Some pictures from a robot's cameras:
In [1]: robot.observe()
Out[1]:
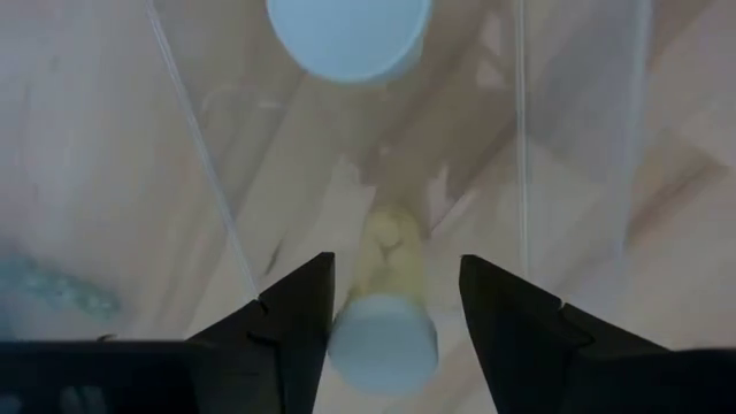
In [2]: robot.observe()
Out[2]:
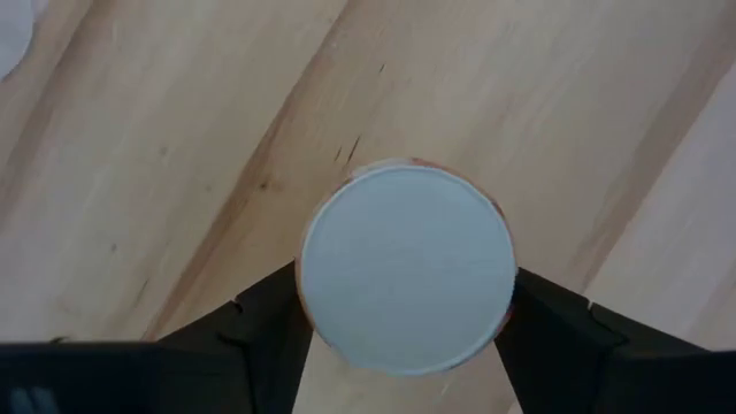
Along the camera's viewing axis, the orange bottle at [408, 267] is 7 centimeters out.
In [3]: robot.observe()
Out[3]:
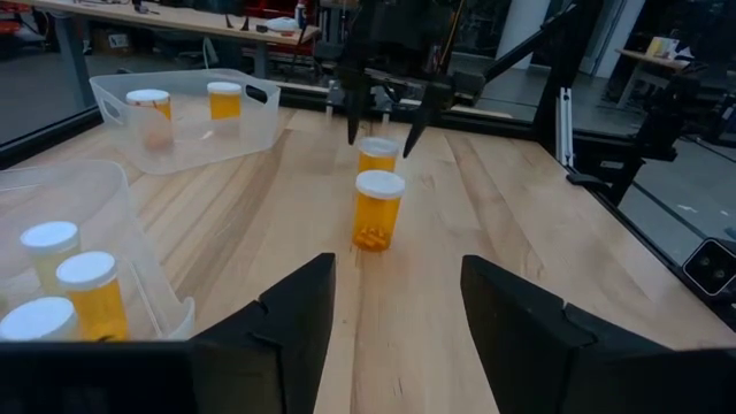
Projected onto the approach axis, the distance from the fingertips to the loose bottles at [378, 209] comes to 22 centimeters.
